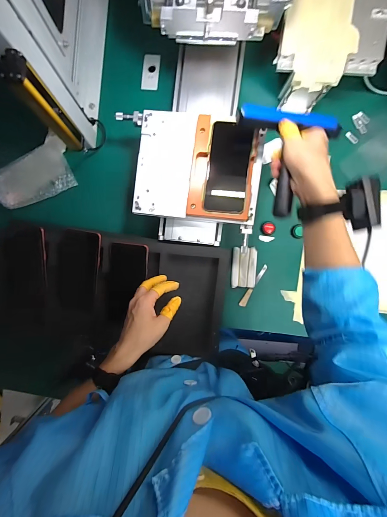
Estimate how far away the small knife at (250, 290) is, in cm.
61.6
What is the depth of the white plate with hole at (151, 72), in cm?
59.3
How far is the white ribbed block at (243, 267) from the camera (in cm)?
60.3
